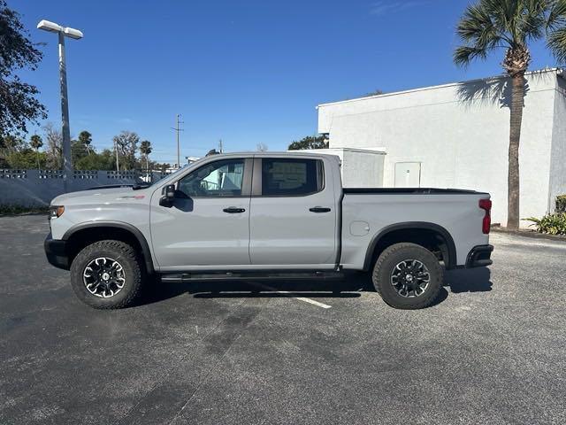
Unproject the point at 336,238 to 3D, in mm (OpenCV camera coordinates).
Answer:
(660, 322, 4742)

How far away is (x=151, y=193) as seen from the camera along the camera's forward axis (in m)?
4.63

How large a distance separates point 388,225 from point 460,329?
4.62ft

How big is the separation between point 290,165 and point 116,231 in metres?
2.34

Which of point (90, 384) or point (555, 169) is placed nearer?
point (90, 384)

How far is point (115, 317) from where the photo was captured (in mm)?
4574

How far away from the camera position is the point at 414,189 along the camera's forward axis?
607cm

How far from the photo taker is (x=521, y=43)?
1149 centimetres

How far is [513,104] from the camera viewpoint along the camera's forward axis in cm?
1180

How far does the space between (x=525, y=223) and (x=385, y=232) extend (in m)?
10.6

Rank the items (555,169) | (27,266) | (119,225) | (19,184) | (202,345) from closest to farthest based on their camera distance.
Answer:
(202,345) → (119,225) → (27,266) → (555,169) → (19,184)

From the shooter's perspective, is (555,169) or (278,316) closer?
(278,316)

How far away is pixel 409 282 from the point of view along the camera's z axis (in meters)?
4.85

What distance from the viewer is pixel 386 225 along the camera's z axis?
4.75 meters

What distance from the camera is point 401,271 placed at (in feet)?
15.8

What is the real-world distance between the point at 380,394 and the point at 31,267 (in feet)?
21.6

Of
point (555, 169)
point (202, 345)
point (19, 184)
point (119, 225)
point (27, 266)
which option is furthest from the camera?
point (19, 184)

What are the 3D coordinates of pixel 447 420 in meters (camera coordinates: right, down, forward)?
(1.16, 1.46, 2.71)

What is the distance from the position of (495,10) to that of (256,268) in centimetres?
1117

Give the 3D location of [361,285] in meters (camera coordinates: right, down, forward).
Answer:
(1.21, 1.13, 5.95)

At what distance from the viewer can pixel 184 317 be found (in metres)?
4.61

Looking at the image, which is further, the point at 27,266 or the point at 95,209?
the point at 27,266

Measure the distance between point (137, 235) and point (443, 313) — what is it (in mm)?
3866
